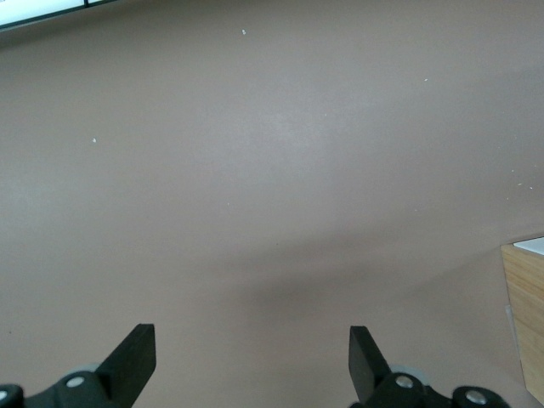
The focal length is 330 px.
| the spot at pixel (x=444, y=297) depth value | 55.8 centimeters |
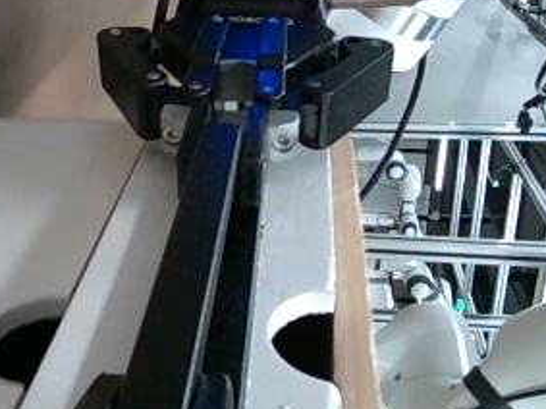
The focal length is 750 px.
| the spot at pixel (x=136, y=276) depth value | 24.3 centimeters |
